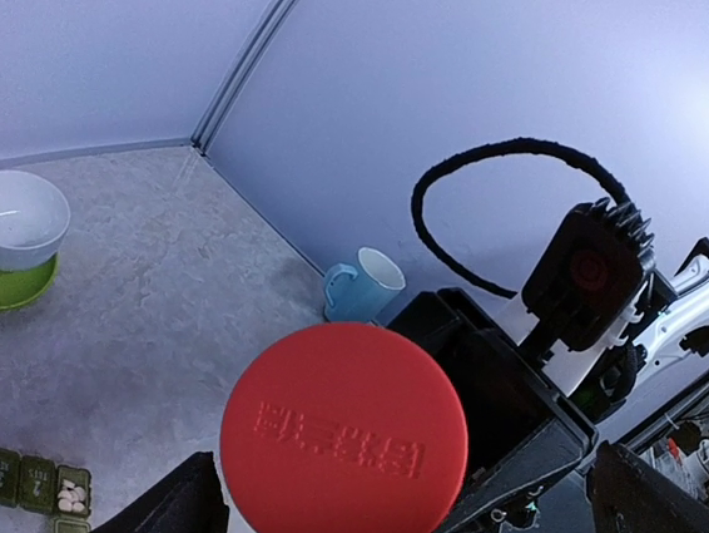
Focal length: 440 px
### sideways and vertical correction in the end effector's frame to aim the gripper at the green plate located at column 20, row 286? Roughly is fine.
left: 38 cm; down: 8 cm

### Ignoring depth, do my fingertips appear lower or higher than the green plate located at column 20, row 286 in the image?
lower

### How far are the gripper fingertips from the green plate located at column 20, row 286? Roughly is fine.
44 cm

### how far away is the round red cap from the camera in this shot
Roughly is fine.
8 cm

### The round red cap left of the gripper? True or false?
true

